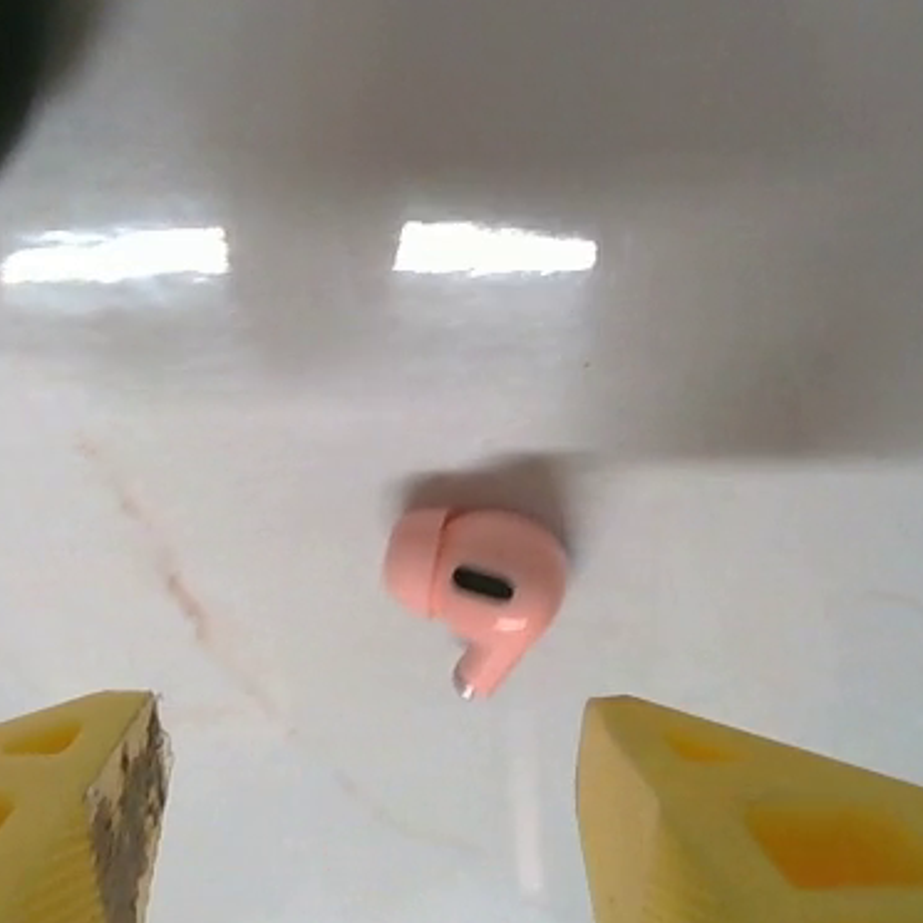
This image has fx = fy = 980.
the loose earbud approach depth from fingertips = 1.9 cm
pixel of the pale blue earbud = not in this picture
